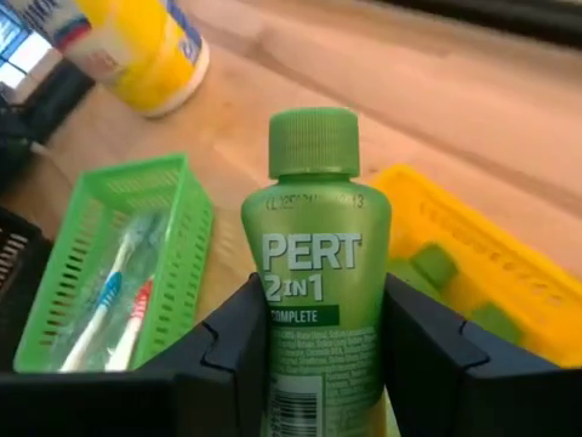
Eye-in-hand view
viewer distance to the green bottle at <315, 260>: 3.3 inches.
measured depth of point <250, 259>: 11.2 inches.
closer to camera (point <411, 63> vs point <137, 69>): Point <411, 63>.
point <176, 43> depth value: 13.8 inches.
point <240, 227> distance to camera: 11.8 inches.
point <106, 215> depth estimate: 12.8 inches.
